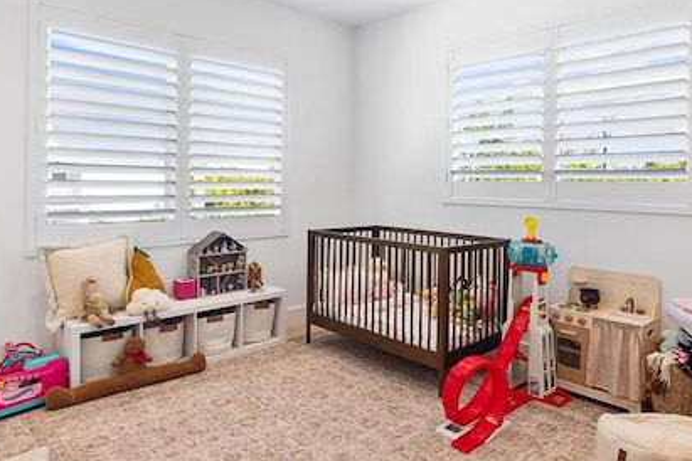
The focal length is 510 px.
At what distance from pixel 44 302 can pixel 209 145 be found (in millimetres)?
1481

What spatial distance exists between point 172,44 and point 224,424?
8.48 ft

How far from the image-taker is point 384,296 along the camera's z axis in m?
3.52

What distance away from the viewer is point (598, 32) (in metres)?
2.98

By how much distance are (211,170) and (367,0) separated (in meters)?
1.87

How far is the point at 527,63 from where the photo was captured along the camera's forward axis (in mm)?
3365

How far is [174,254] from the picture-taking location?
3.82 meters

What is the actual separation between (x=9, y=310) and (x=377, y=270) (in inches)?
87.7

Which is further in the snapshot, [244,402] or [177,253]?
[177,253]

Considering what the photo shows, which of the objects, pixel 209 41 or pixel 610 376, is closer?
pixel 610 376

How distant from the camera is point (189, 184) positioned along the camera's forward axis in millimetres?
3860

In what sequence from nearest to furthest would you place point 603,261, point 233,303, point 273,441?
point 273,441, point 603,261, point 233,303

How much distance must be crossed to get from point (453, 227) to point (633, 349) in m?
1.62

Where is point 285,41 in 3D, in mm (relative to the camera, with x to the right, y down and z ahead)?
(-510, -1625, 4305)

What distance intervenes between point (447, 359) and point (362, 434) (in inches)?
27.3

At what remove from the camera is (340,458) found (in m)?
2.40

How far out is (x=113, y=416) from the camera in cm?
287

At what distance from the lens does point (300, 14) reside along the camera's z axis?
439 cm

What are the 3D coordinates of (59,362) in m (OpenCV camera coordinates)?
(-1.62, 0.74, 3.10)

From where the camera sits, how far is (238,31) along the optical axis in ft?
13.2

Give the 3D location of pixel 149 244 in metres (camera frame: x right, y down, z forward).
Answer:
(-1.36, 0.09, 3.69)

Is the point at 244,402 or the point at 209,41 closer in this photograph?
the point at 244,402

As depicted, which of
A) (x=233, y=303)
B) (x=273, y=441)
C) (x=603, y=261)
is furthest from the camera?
(x=233, y=303)
